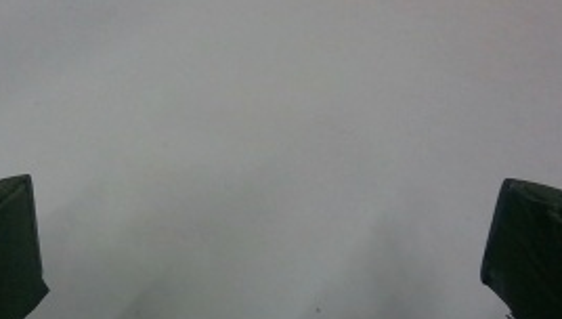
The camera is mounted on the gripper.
Operator: Which object lies further away from the lens, the spot at pixel 319,53 or the spot at pixel 460,317? Use a full sentence.
Robot: When the spot at pixel 319,53 and the spot at pixel 460,317 are compared by camera distance, the farther is the spot at pixel 319,53.
Operator: I want to know how far the spot at pixel 179,76 is from the camera. Use a full sentence.
Robot: In this image, the depth of the spot at pixel 179,76 is roughly 16.8 centimeters.
Operator: Let me know the depth of the spot at pixel 355,259. Use a full sentence.
Robot: The estimated depth of the spot at pixel 355,259 from the camera is 13.7 centimeters.
Operator: Say the depth of the spot at pixel 5,19. Use a full sentence.
Robot: The spot at pixel 5,19 has a depth from the camera of 17.1 centimeters.
Operator: From the camera's viewpoint, is the spot at pixel 489,24 closer in than the spot at pixel 55,74?
Robot: no
